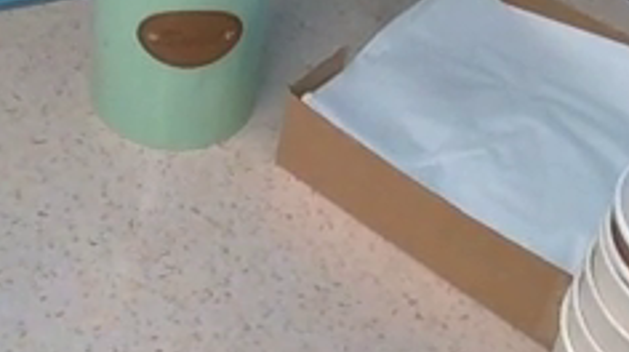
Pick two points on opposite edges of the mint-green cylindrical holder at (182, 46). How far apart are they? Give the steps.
Physical size ≈ 10.0 cm
Edges: (93, 12), (265, 32)
Size in the image = sqrt((265 - 93)^2 + (32 - 12)^2) = 173 px
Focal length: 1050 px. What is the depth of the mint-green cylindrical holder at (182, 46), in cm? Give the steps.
Depth = focal length * physical size / size in the image = 1050 * 10.0 / 173 = 60.7 cm
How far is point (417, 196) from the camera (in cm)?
56.7
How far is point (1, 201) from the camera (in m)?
0.596
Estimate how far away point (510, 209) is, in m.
0.573
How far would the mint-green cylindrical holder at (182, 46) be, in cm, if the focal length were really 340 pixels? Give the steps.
Depth = focal length * physical size / size in the image = 340 * 10.0 / 173 = 19.7 cm
